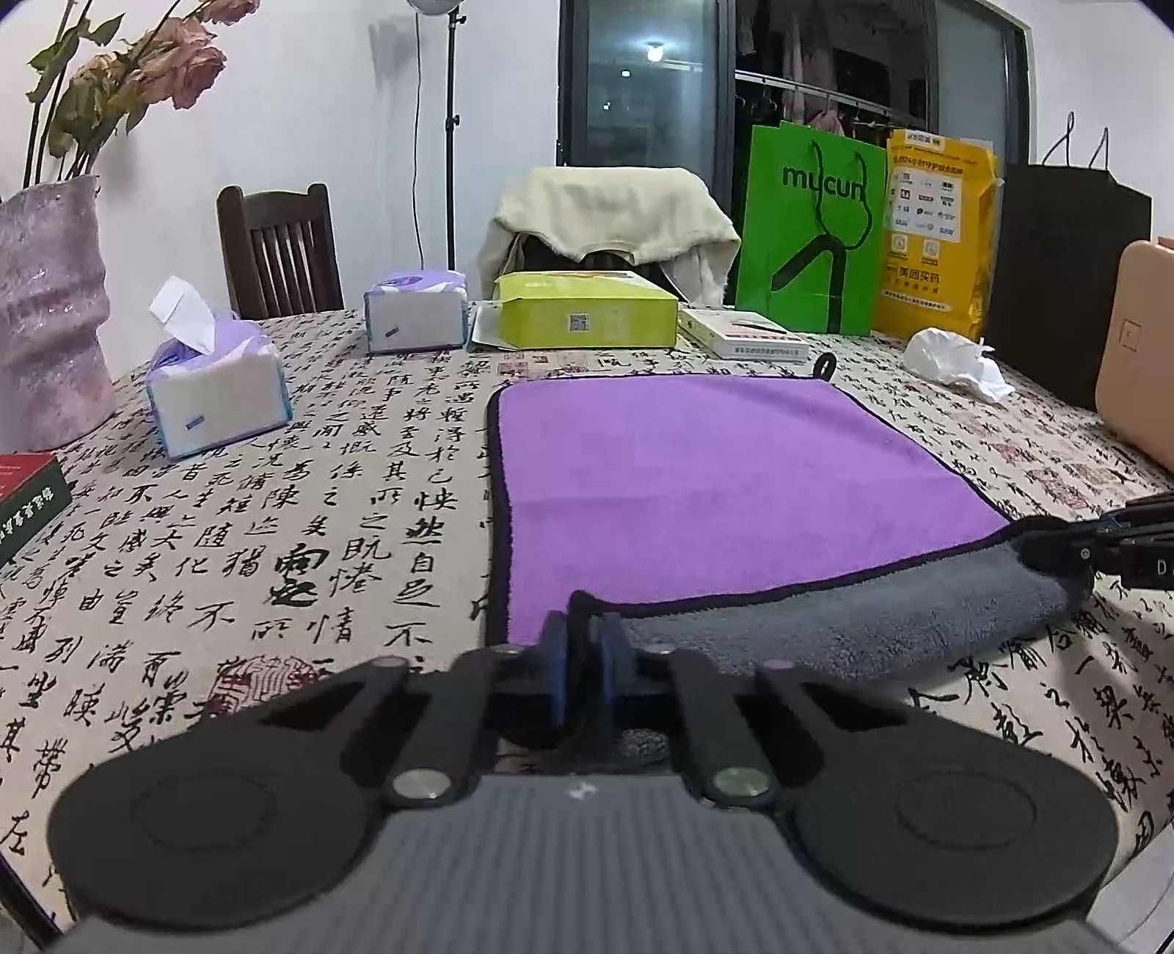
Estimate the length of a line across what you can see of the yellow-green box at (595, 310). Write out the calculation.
Actual size ≈ 16.6 cm
Edges: (500, 310), (676, 310)
Apparent size = 676 - 500 = 176 px
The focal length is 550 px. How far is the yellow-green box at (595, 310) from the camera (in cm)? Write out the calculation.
Depth = focal length × actual size / apparent size = 550 × 16.6 / 176 = 51.9 cm
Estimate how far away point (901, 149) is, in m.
0.533
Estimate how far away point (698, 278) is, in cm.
139.2
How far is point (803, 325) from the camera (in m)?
0.635
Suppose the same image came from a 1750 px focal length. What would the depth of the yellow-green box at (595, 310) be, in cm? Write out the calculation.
Depth = focal length × actual size / apparent size = 1750 × 16.6 / 176 = 165.1 cm
